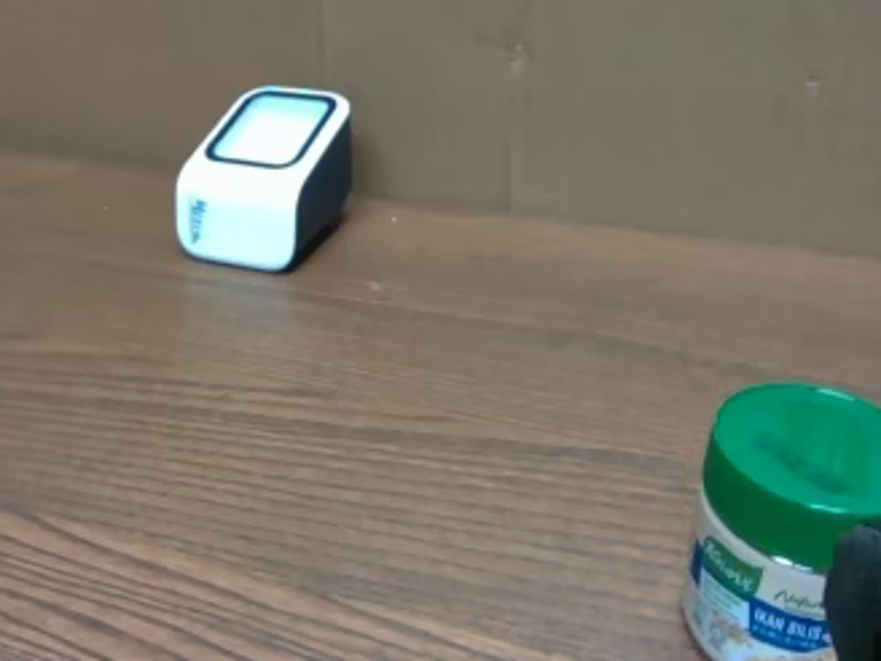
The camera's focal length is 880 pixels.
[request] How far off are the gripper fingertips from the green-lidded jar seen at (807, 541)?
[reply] 196 millimetres
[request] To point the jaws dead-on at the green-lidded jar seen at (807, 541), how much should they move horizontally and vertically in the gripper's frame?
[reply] 111 millimetres right, then 110 millimetres down
